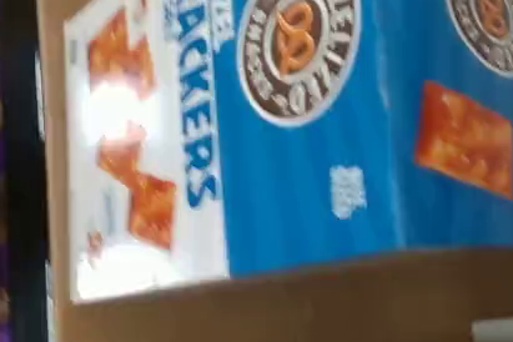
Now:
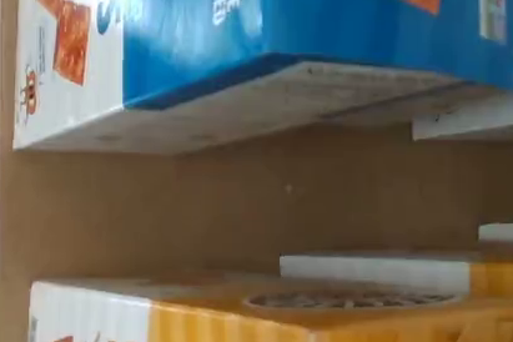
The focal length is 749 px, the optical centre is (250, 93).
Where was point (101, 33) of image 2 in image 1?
[193, 207]
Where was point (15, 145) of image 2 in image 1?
[75, 299]
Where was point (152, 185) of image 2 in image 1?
[195, 323]
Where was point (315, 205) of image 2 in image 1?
[335, 325]
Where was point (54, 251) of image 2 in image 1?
out of view
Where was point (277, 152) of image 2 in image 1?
[298, 279]
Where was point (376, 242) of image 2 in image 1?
out of view
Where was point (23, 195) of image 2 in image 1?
out of view
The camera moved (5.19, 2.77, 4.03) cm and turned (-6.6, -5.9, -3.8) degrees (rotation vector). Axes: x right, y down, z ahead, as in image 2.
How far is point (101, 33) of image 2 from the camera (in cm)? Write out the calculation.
In image 1: (193, 207)
Lens distortion: small
Corrected for the turn = (193, 207) rotated by (6.6, 5.9, 3.8) degrees = (266, 118)
Disparity in x = 266 - 101 = 165 px
Pixels from centre = 266 - 250 = 16 px
Depth = (focal length · move right - pixels from centre · move ahead) / disparity = (749 · 5.19 - 16 · 4.03) / 165 = (3887.31 - 64.48) / 165 = 3822.83 / 165 = 23.2 cm
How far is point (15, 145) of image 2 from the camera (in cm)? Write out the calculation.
In image 1: (75, 299)
Lens distortion: small
Corrected for the turn = (75, 299) rotated by (6.6, 5.9, 3.8) degrees = (148, 197)
Disparity in x = 148 - 15 = 133 px
Pixels from centre = 148 - 250 = -102 px
Depth = (focal length · move right - pixels from centre · move ahead) / disparity = (749 · 5.19 - (-102) · 4.03) / 133 = (3887.31 - (-411.06)) / 133 = 4298.37 / 133 = 32.3 cm
